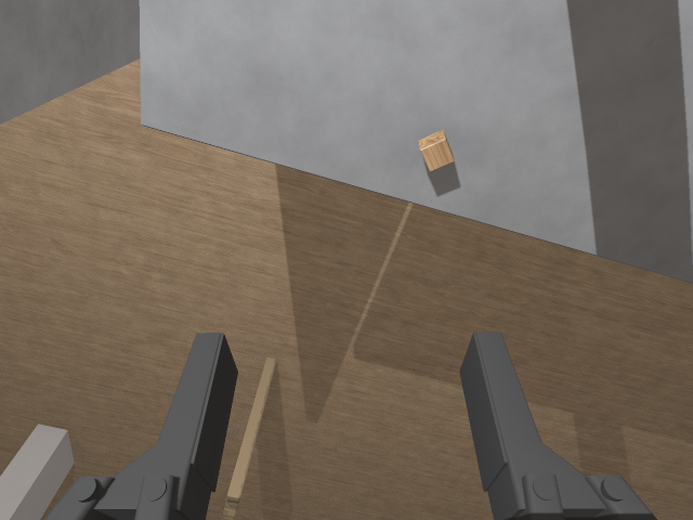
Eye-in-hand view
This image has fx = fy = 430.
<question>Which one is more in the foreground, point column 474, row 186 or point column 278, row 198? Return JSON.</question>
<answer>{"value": "point column 474, row 186"}</answer>
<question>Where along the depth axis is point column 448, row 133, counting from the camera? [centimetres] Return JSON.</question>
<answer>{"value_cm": 38.3}</answer>
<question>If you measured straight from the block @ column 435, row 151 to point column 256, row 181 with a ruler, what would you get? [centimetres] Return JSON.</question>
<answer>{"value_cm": 112.8}</answer>
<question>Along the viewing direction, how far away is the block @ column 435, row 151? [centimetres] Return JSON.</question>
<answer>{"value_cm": 36.9}</answer>
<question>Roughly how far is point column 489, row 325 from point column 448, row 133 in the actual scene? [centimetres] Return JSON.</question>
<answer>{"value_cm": 146.8}</answer>
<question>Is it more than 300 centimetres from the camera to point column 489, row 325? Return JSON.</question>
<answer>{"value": false}</answer>
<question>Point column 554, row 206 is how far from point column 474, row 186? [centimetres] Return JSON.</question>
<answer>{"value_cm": 8.1}</answer>
